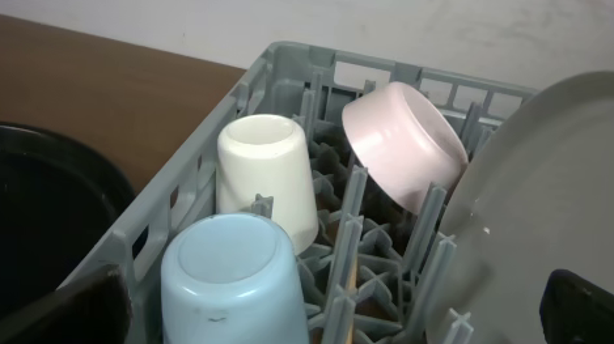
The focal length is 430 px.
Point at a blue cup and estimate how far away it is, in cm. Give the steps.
Location: (236, 291)
Opposite edges: (161, 291), (301, 291)
Apparent size = 301 - 161 = 140 px
True size: about 5.7 cm
Distance from the camera = focal length * true size / apparent size = 430 * 5.7 / 140 = 17.5 cm
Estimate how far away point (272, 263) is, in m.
0.176
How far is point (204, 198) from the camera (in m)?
0.271
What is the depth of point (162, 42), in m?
0.650
